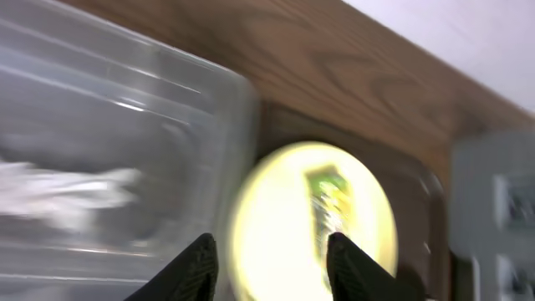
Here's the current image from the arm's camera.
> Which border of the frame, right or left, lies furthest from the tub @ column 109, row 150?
right
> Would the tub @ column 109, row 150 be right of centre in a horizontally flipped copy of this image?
yes
